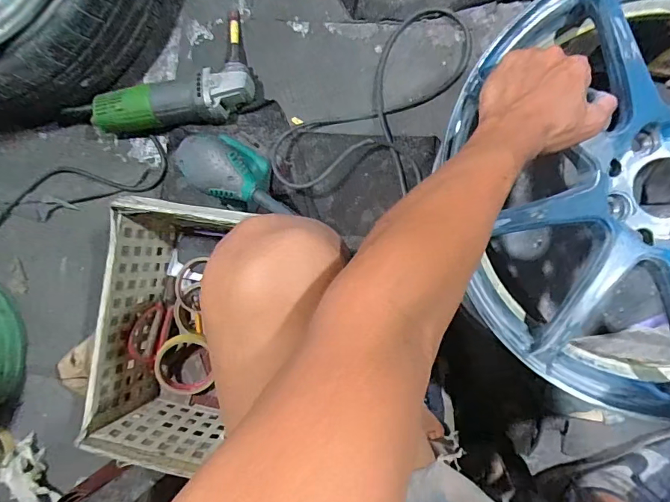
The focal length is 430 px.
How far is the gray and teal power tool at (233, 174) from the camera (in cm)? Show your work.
Edge pixels: (175, 166), (293, 210)
Physical span across the line of sight ≈ 17.7 cm
Span in the image = sqrt((293 - 175)^2 + (210 - 166)^2) = 126 px
Depth = focal length * physical span / span in the image = 430 * 17.7 / 126 = 60.4 cm
